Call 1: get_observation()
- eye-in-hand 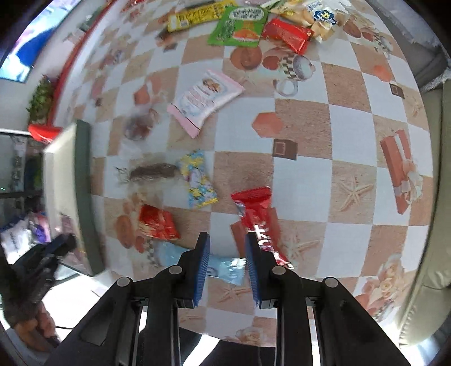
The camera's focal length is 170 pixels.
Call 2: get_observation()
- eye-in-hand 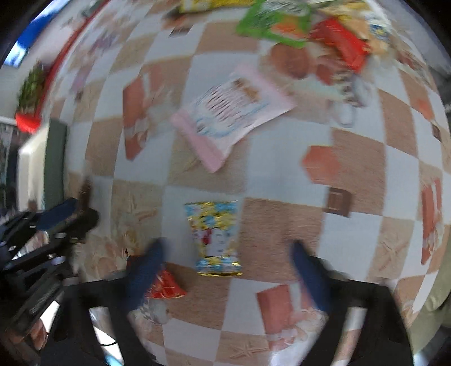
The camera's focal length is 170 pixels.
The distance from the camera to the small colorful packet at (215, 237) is 13 centimeters.
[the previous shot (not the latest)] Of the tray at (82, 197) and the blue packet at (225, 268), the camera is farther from the tray.
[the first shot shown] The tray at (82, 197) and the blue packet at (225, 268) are 26 centimeters apart.
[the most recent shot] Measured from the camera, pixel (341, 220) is 12 centimeters away.
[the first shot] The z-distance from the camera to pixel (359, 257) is 15 centimeters.
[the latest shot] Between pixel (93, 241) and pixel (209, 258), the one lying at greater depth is pixel (93, 241).
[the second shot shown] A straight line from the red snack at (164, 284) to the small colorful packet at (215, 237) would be 6 centimeters long.
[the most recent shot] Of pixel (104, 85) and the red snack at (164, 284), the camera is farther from pixel (104, 85).
